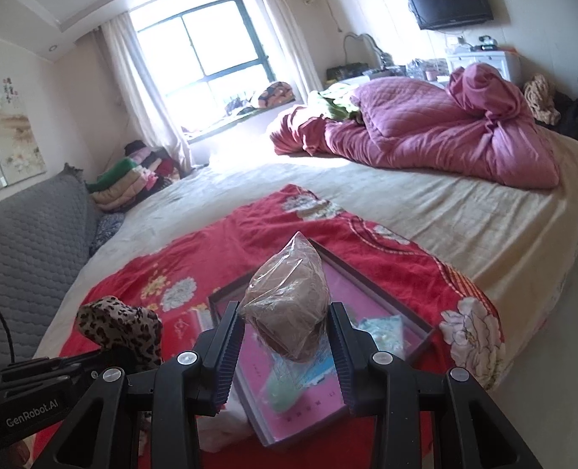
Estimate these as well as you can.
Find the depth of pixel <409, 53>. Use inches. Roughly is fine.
76 in

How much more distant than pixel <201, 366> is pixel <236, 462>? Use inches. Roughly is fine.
5 in

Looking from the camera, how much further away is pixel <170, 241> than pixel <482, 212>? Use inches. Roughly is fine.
17 in

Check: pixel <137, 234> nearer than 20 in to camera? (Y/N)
N

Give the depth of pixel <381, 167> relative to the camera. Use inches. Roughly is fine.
30 in

